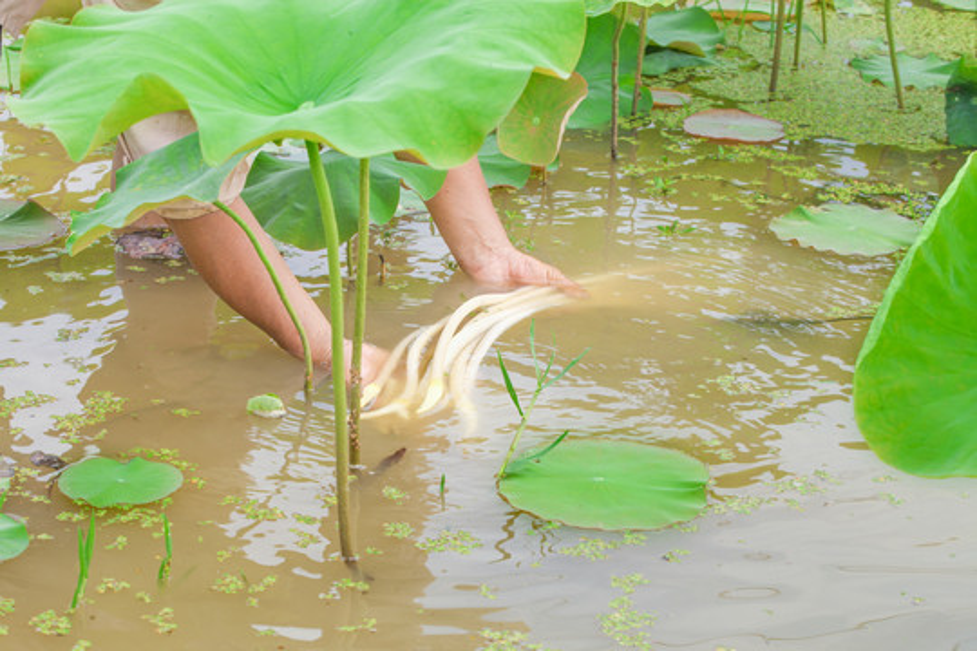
| viewer distance to the green plant sprout at pixel (534, 398) | 2.36 metres. |
| distant one of the aquatic grass blade at pixel (534, 454), the lotus stem at pixel (335, 344) | The aquatic grass blade. |
| the green water plant at pixel (597, 474) depth | 2.41 metres. |
| sensor-to-pixel (69, 122) distance | 1.97 metres. |
| viewer distance to pixel (880, 395) | 1.95 metres. |
